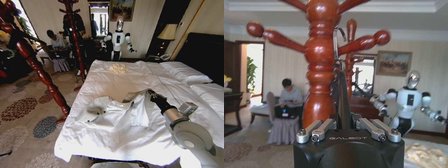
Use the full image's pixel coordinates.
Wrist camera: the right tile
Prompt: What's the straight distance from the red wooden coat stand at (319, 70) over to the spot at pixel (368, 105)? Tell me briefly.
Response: Best guess: 2.95 metres.

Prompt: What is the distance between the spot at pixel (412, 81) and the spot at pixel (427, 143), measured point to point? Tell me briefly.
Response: Roughly 0.72 metres in a straight line.

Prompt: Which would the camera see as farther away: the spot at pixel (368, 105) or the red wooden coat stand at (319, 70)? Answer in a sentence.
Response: The spot at pixel (368, 105) is more distant.

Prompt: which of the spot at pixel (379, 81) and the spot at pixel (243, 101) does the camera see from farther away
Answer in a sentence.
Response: The spot at pixel (243, 101), it's more distant.

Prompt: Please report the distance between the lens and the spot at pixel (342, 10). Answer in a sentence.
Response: The depth is 0.30 metres.

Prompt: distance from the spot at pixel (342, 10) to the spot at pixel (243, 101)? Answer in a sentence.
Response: I get 5.22 metres.

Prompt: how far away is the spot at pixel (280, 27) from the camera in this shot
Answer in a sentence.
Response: That's 3.76 metres.

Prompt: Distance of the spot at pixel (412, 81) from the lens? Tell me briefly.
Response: About 1.65 metres from the camera.

